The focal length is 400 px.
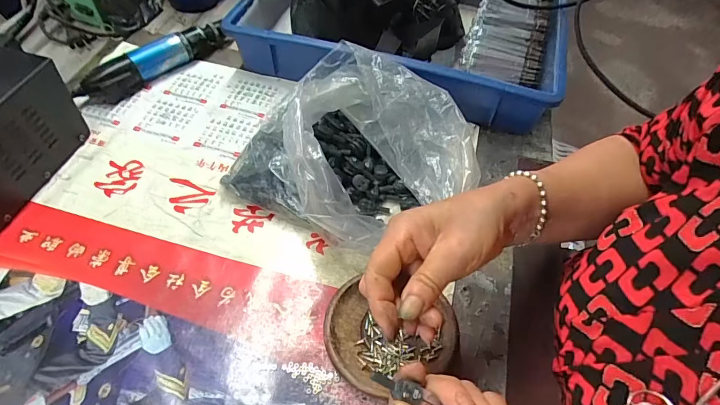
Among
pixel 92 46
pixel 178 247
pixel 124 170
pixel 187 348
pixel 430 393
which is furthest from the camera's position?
pixel 92 46

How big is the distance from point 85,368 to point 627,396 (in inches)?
15.76

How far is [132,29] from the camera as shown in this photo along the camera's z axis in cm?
59.6

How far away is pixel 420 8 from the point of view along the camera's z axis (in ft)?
1.916

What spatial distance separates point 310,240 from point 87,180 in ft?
0.864

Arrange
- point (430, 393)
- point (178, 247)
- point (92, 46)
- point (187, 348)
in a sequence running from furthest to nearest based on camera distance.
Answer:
point (92, 46)
point (178, 247)
point (187, 348)
point (430, 393)

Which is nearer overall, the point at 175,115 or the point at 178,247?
the point at 178,247

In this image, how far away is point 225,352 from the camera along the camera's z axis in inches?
14.15

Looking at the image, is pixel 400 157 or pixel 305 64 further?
pixel 305 64

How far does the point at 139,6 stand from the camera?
60.0cm

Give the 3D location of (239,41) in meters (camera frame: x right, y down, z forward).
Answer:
(-0.156, -0.208, 0.523)

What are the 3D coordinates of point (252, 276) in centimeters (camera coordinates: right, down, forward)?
(-10.7, 7.3, 40.0)

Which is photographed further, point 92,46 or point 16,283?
point 92,46

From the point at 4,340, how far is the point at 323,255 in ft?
0.950

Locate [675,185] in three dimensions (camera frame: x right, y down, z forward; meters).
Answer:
(0.200, -0.011, 0.256)

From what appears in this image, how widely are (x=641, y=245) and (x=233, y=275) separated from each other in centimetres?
33.6

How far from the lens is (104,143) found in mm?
485

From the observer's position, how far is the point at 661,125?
33.6 centimetres

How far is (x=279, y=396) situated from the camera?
340mm

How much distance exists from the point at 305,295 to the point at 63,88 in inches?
13.77

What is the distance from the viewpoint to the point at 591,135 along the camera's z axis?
152.9 centimetres

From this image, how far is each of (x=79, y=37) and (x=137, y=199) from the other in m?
0.296

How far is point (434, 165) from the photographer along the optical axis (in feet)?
1.426
